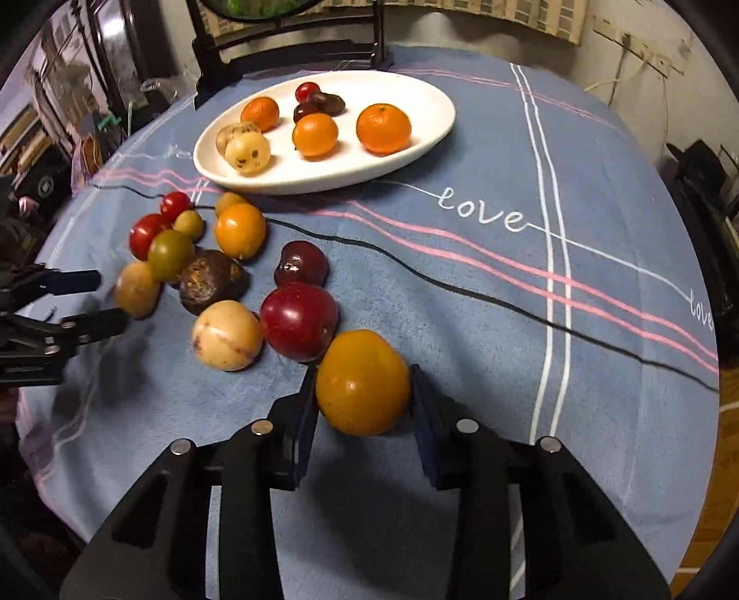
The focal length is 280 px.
**What's the orange near <363, 382>'s width?**
Around 1.4 inches, I'd say.

**Give me the depth of the white plate near <432, 113>.**
Roughly 8.8 inches.

**Estimate the camera's range to the red tomato near <150, 225>.**
Its depth is about 6.8 inches.

